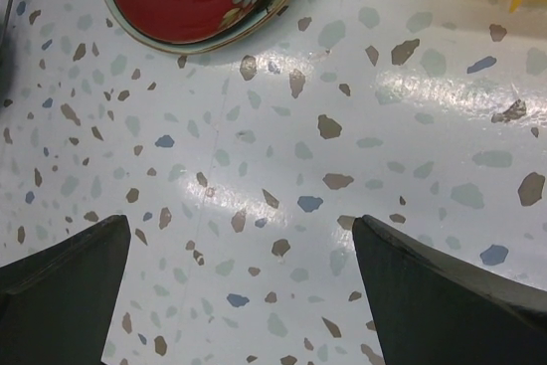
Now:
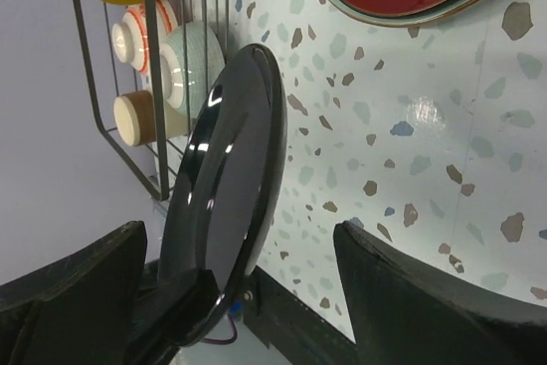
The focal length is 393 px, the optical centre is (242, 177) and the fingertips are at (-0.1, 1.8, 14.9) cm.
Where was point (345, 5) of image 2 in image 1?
[131, 26]
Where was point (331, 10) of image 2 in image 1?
[117, 33]
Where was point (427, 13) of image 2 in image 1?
[193, 45]
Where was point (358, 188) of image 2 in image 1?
[121, 196]
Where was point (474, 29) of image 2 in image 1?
[223, 69]
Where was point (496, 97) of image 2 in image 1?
[233, 120]
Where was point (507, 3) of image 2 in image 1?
[244, 54]
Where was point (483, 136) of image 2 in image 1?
[223, 149]
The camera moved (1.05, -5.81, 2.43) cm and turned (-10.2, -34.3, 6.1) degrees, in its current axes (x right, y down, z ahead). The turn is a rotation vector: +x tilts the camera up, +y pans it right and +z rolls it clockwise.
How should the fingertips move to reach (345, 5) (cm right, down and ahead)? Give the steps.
Match in image 1: (131, 26)
Lens distortion: small
Corrected for the turn = (131, 26) rotated by (10.2, 34.3, -6.1) degrees = (353, -62)
Parallax in y = -62 - 5 = -67 px
Pixels from centre = -62 - 177 = -239 px
Depth = (focal length * move down - pixels from centre * move ahead) / parallax = (393 * (-5.81) - (-239) * 2.43) / (-67) = (-2283.33 - (-580.77)) / (-67) = -1702.56 / (-67) = 25.4 cm
Right of the camera = (x - centre x) * depth / focal length = (345 - 242) * 25.4 / 393 = 6.7 cm
Down from the camera = (y - centre y) * depth / focal length = (5 - 177) * 25.4 / 393 = -11.1 cm
From the fingertips = (right, down, depth) - fingertips = (6.7, -11.1, 25.4) - (-0.1, 1.8, 14.9) = (6.8, -12.9, 10.5) cm
Between the fingers? no
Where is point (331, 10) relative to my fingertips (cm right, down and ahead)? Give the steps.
Match in image 1: (117, 33)
Lens distortion: small
Corrected for the turn = (117, 33) rotated by (10.2, 34.3, -6.1) degrees = (339, -48)
Parallax in y = -48 - 10 = -58 px
Pixels from centre = -48 - 177 = -225 px
Depth = (focal length * move down - pixels from centre * move ahead) / parallax = (393 * (-5.81) - (-225) * 2.43) / (-58) = (-2283.33 - (-546.75)) / (-58) = -1736.58 / (-58) = 29.9 cm
Right of the camera = (x - centre x) * depth / focal length = (331 - 242) * 29.9 / 393 = 6.8 cm
Down from the camera = (y - centre y) * depth / focal length = (10 - 177) * 29.9 / 393 = -12.7 cm
From the fingertips = (right, down, depth) - fingertips = (6.8, -12.7, 29.9) - (-0.1, 1.8, 14.9) = (6.9, -14.5, 15.0) cm
Between the fingers? no
